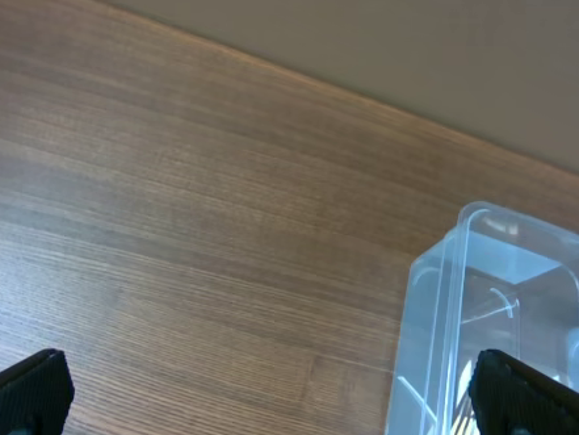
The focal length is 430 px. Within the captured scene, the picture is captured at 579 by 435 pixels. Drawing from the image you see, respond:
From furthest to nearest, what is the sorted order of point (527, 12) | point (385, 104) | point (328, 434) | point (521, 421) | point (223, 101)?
point (385, 104) > point (223, 101) > point (527, 12) > point (328, 434) > point (521, 421)

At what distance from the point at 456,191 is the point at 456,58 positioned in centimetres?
13.1

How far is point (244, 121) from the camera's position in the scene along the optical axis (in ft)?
1.403

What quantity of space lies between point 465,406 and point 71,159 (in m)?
0.399

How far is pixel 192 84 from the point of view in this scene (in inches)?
16.99

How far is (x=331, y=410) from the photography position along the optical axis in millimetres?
333

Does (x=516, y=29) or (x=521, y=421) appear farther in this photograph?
(x=516, y=29)

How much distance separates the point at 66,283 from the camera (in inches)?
12.89

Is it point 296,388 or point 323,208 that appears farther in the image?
point 323,208

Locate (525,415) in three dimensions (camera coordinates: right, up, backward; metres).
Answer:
(0.043, -0.036, -0.077)

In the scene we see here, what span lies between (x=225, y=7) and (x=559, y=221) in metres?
0.415

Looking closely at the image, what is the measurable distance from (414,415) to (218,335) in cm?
16.2

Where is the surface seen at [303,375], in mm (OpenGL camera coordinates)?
(11, -126, -340)

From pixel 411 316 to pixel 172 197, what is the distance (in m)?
0.235

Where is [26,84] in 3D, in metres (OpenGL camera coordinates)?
(-0.248, 0.125, -0.391)

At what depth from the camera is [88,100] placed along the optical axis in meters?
0.398

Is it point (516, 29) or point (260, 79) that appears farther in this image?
point (260, 79)

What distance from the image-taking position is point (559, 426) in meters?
0.069

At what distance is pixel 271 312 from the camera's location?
0.355 meters

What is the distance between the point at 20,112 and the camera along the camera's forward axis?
37.8cm

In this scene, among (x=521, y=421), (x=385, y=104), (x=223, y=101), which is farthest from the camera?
(x=385, y=104)

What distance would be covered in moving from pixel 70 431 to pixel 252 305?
6.21 inches

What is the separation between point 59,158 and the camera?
36.8 centimetres
